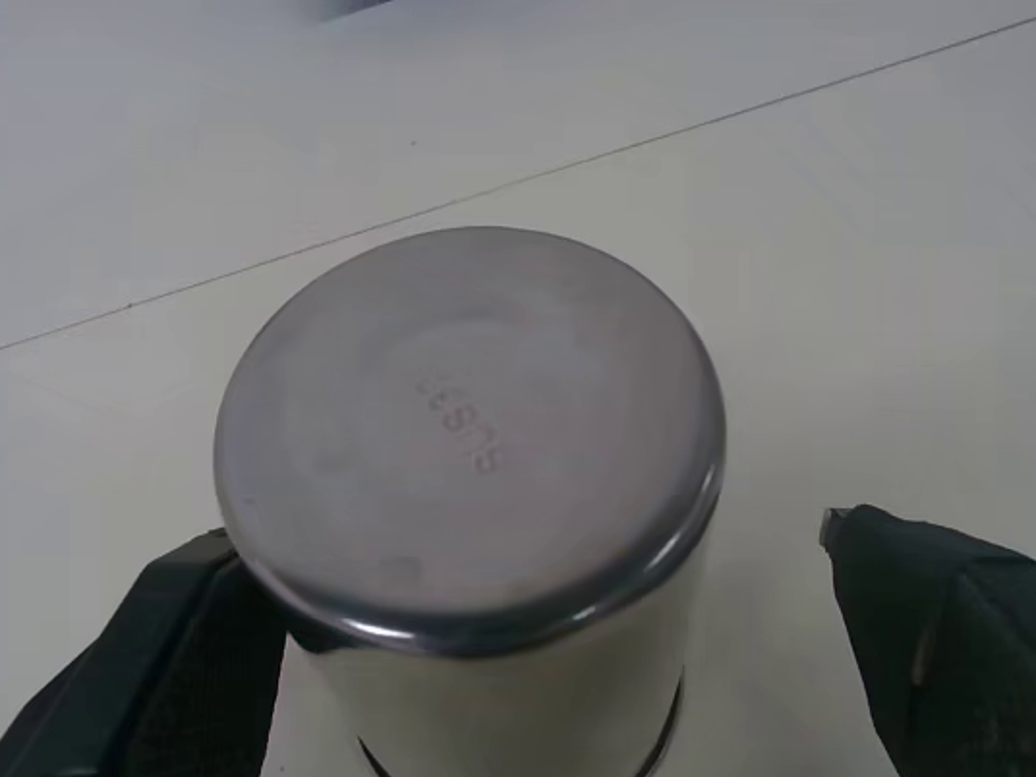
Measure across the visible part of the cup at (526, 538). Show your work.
Actual size ≈ 6.7 cm
Edge pixels: (351, 259), (662, 755)
Size in the image = √((662 − 351)² + (755 − 259)²) = 585 px
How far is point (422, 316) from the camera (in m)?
0.076
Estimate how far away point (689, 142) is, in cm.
19.8
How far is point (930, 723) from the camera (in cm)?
7.3
